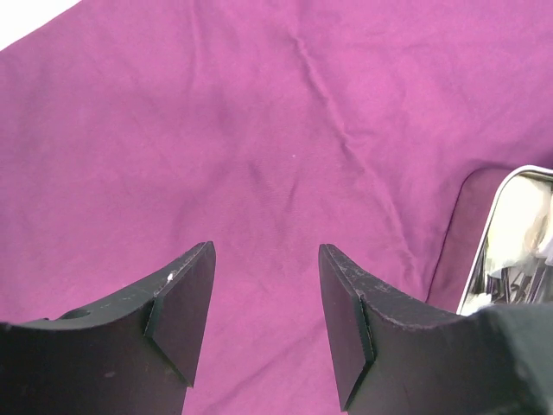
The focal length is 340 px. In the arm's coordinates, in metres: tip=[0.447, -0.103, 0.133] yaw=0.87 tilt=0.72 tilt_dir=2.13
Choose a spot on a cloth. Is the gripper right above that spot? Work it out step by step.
Cloth: at (271, 129)
Where the gripper would land: (233, 204)
Gap right in the image ≈ 0.031 m
Gap up in the image ≈ 0.055 m
Image right, in the arm's axes = (cos(yaw), sin(yaw)) = (cos(0.87), sin(0.87)) = (0.645, 0.764)
Image up, in the arm's axes = (-sin(yaw), cos(yaw)) = (-0.764, 0.645)
Move = gap right * image right + gap up * image up = 0.031 * (0.645, 0.764) + 0.055 * (-0.764, 0.645) = (-0.022, 0.059) m
Goal = tip + move = (0.447, -0.103) + (-0.022, 0.059) = (0.425, -0.044) m
Distance to move = sqrt((-0.022)^2 + 0.059^2) = 0.063 m
Lined up (within 0.02 m)? 0.063 >= 0.02, so no
